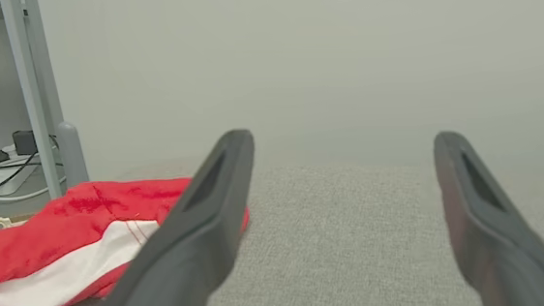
Question: depth check: the surface at 195,198 vs the surface at 184,85, which is farther
Answer: the surface at 184,85

Question: nearer the camera? the surface at 184,29 or the surface at 500,90
Answer: the surface at 500,90

Question: Need depth of the surface at 297,142 from the camera. In centimeters, please. Say it as you would aloud.
Answer: eighty-two centimetres

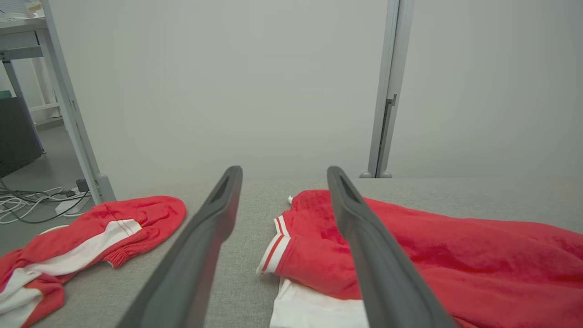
Question: depth check: the surface at 184,196 vs the surface at 171,166, which is farther
Answer: the surface at 171,166

Question: nearer the camera? the surface at 285,275 or the surface at 50,15
Answer: the surface at 285,275

Question: Need depth of the surface at 422,52 from the camera. In centimeters, please. Say it as you would aloud.
Answer: sixty-two centimetres

